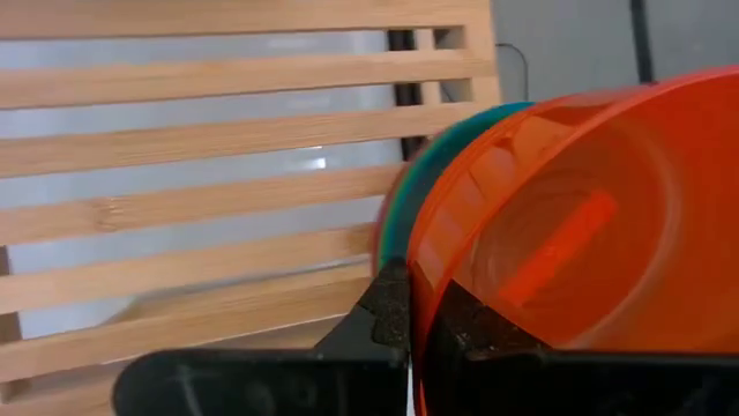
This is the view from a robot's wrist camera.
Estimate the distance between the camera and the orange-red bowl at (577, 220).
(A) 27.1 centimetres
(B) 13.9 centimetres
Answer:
B
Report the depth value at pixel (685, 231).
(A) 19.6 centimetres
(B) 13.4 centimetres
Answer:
B
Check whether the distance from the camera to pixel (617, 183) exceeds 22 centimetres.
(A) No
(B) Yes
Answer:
A
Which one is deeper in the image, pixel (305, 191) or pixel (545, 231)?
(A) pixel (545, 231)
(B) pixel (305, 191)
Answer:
B
